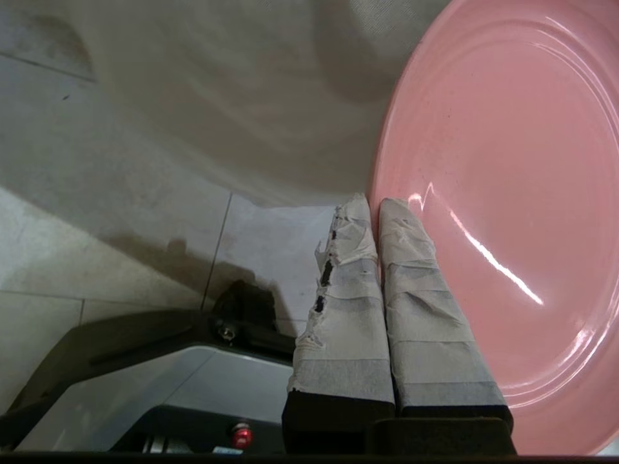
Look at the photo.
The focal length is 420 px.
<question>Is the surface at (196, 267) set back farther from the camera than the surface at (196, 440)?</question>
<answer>yes</answer>
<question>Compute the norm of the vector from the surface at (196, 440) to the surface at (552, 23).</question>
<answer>Best guess: 56.4 cm.</answer>
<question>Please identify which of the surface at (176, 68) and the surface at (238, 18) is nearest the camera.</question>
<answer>The surface at (238, 18), it seems.</answer>
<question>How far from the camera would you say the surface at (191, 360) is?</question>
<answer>Estimated at 48.7 cm.</answer>
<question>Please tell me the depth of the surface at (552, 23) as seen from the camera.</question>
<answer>The depth is 16.7 cm.</answer>
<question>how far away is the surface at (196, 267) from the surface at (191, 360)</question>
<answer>Approximately 24.4 cm.</answer>
